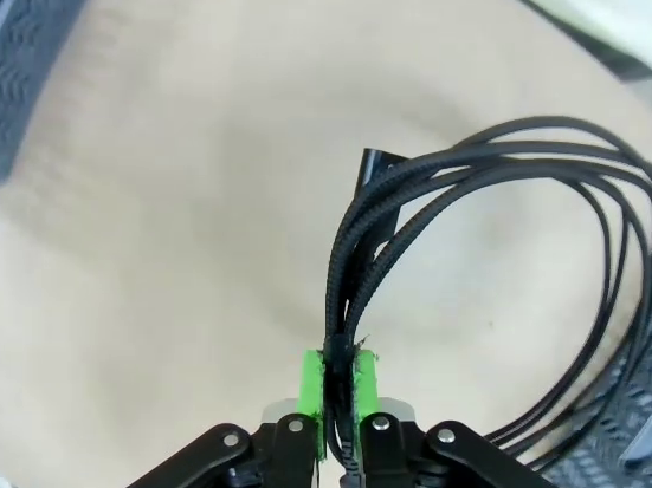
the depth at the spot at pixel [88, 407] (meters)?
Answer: around 0.293 m
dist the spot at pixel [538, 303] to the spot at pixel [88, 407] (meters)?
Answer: around 0.358 m
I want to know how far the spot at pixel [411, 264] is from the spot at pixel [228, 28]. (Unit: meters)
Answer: around 0.192 m
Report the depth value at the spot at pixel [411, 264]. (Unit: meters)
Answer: around 0.273 m
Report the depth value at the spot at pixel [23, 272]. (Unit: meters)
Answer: around 0.272 m
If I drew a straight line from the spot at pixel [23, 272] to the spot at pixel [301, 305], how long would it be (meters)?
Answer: around 0.218 m
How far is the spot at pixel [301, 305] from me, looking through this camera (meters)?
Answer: around 0.278 m
